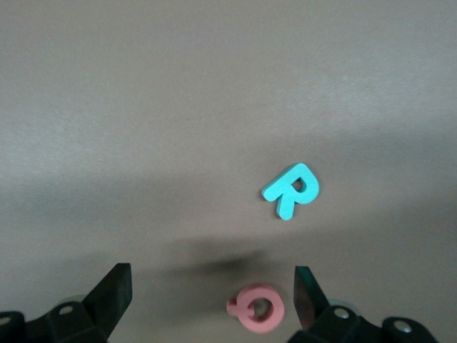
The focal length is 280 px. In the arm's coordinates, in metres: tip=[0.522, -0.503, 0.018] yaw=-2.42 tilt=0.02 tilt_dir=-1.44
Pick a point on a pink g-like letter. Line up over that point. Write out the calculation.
Pink g-like letter: pixel (255, 308)
Spot straight below the gripper: (215, 262)
Gap right in the picture ≈ 0.028 m
Gap up in the picture ≈ -0.034 m
Picture right, in the arm's axes = (cos(yaw), sin(yaw)) = (cos(-2.42), sin(-2.42)) = (-0.751, -0.661)
Picture up, in the arm's axes = (-sin(yaw), cos(yaw)) = (0.661, -0.751)
Move = gap right × picture right + gap up × picture up = 0.028 × (-0.751, -0.661) + (-0.034) × (0.661, -0.751) = (-0.044, 0.007) m
Target = tip + move = (0.522, -0.503) + (-0.044, 0.007) = (0.478, -0.496) m
Length of the move = √((-0.044)² + 0.007²) = 0.045 m
Lined up already (within 0.02 m)? 0.045 ≥ 0.02, so no
